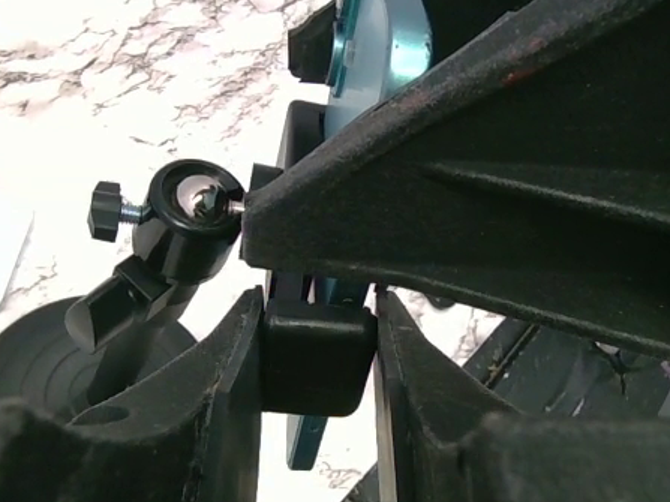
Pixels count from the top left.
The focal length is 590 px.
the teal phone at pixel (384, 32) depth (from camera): 3.7 in
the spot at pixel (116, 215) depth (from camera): 6.0 in
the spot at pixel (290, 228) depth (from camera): 3.9 in
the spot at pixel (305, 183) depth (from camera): 3.6 in
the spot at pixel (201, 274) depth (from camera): 6.4 in
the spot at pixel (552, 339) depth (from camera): 18.3 in
